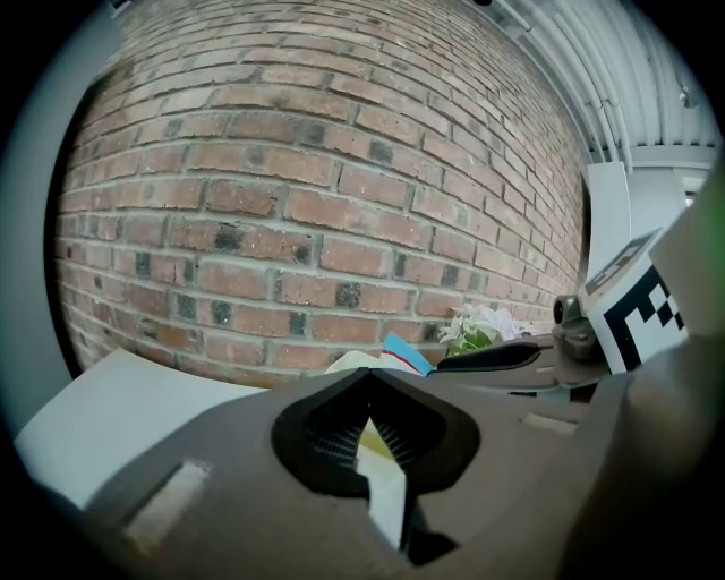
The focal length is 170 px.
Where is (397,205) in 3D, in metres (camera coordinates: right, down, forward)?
(0.049, -0.125, 0.246)

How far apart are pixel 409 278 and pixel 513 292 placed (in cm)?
34.8

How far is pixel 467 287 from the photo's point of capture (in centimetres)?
32.1

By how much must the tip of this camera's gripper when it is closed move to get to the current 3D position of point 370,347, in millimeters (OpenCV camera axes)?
(3, 51, 177)

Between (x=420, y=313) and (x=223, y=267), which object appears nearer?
(x=223, y=267)

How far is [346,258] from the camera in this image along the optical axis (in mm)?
242

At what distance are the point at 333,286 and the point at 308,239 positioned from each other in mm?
74

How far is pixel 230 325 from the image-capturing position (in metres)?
0.21

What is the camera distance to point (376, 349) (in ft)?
0.95

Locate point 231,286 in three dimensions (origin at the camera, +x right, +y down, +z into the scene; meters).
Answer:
(-0.187, -0.001, 0.206)

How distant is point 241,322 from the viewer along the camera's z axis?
0.720 feet

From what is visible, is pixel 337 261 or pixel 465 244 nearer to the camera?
pixel 337 261

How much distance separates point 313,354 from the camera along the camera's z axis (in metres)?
0.26

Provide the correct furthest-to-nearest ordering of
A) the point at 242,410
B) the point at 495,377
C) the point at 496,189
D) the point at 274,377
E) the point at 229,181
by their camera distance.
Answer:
the point at 496,189 → the point at 274,377 → the point at 229,181 → the point at 495,377 → the point at 242,410

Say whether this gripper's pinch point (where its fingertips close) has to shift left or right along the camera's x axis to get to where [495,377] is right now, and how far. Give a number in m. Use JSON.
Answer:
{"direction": "right", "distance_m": 0.078}

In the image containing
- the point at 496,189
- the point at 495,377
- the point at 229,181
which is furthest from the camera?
the point at 496,189

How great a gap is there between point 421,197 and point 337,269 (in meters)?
0.18

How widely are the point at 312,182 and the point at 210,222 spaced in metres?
0.15

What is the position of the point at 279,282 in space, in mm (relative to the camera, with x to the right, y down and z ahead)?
(-119, -6, 224)

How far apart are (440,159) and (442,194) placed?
0.07 meters

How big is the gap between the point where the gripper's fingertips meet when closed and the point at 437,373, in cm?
6.2

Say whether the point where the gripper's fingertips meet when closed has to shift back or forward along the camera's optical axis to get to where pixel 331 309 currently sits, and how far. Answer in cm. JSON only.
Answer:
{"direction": "forward", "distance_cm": 14.3}

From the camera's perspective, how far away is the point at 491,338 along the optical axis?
0.749 ft

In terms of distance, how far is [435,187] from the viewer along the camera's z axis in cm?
25.6

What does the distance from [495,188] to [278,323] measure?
0.50 m

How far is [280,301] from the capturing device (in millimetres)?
230

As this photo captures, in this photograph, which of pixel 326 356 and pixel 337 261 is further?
pixel 326 356
